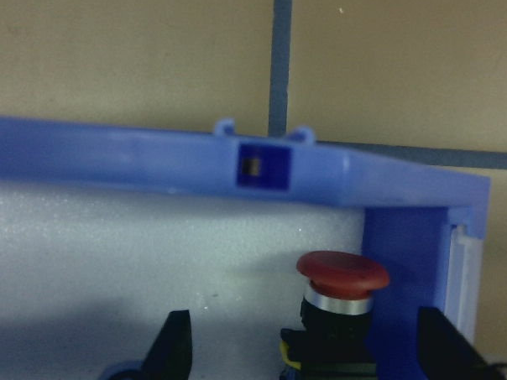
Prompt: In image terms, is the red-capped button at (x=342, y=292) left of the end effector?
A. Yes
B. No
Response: B

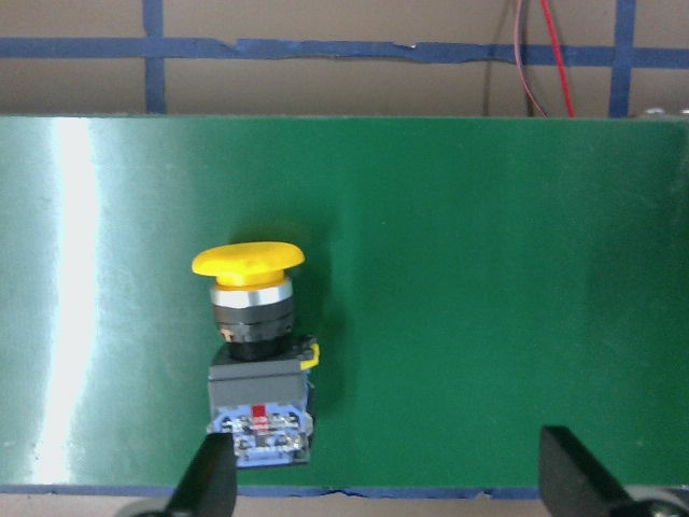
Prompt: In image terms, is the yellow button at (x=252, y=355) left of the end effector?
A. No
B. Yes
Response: B

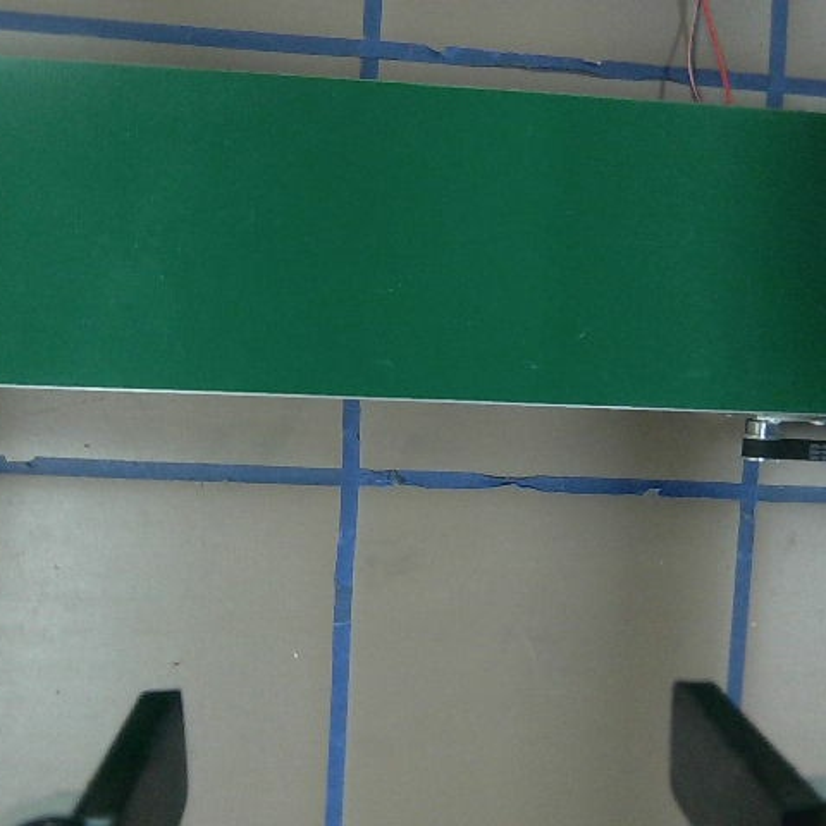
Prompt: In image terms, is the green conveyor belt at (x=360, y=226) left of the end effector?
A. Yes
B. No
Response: A

